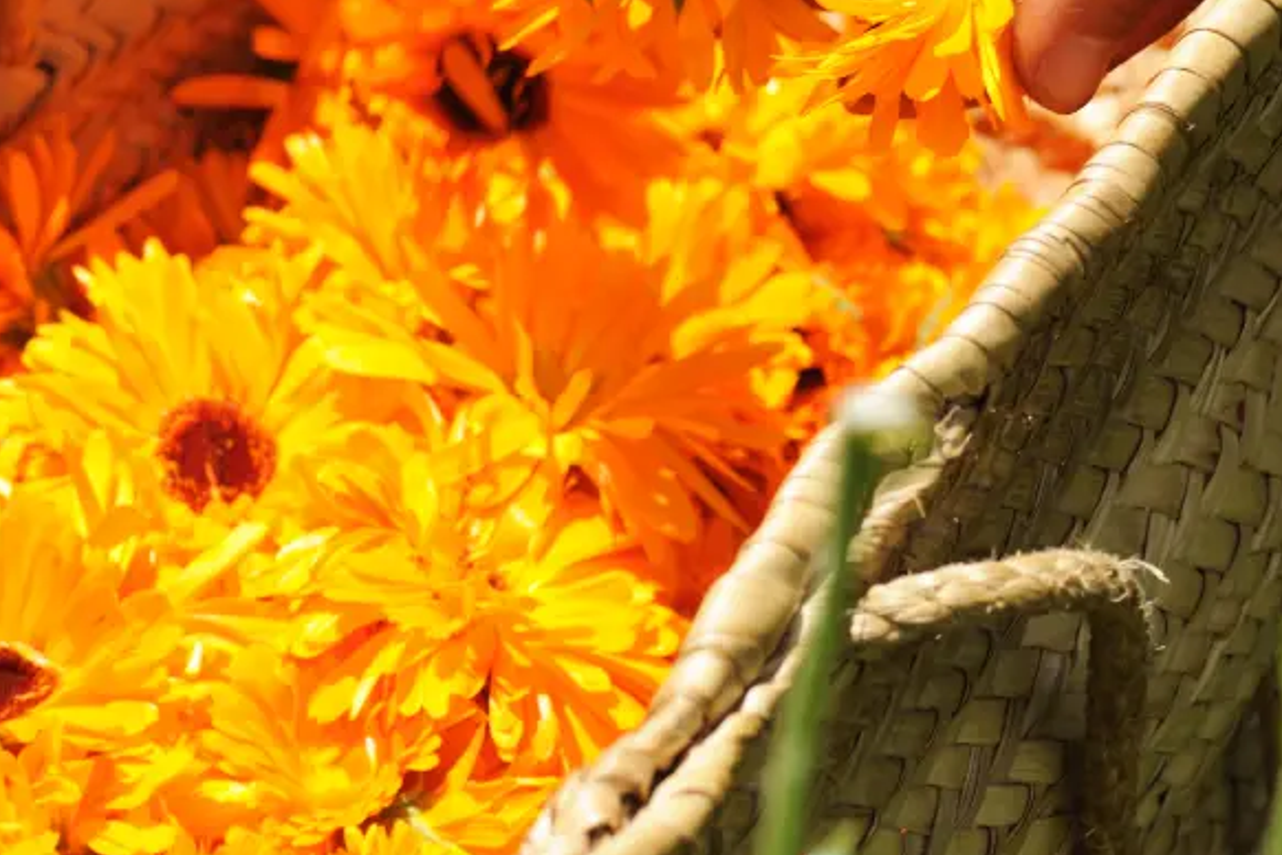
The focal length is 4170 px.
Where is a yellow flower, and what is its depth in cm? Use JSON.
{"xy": [472, 593], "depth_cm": 70.6}
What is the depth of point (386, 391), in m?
0.76
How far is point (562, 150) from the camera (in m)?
0.82
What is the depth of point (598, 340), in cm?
75.3
